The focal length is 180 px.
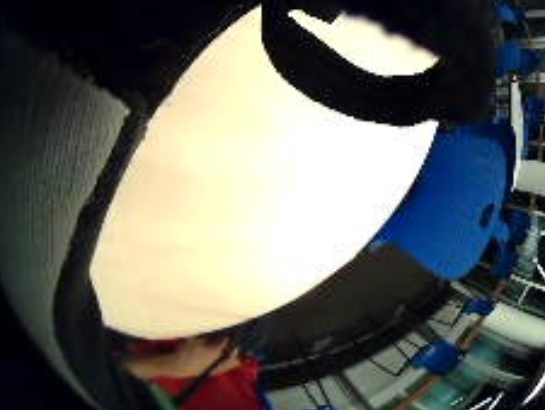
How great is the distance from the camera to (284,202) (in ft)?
0.58

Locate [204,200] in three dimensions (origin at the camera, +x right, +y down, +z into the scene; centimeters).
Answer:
(-5.9, -0.3, 15.6)

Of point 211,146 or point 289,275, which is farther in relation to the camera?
point 289,275

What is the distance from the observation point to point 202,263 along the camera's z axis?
0.582 feet

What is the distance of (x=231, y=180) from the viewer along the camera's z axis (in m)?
0.16

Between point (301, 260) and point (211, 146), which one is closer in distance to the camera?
point (211, 146)

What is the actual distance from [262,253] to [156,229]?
0.10 meters

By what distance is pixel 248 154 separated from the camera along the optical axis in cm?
15.1

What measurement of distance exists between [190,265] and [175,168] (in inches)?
3.75

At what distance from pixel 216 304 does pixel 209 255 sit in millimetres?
71

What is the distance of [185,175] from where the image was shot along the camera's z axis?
0.474 ft

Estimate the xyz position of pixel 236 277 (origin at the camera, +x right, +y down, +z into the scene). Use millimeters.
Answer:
(-40, 79, 194)

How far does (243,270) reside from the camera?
0.19 m

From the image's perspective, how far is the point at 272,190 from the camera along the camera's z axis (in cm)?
17.0

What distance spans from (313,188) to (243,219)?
0.247 feet

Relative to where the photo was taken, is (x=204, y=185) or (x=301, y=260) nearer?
(x=204, y=185)

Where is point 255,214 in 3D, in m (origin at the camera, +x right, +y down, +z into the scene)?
(-0.016, 0.009, 0.174)

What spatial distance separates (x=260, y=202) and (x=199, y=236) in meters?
0.07

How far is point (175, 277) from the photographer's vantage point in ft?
0.58

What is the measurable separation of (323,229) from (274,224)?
0.06m

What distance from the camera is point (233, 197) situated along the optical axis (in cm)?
16.2
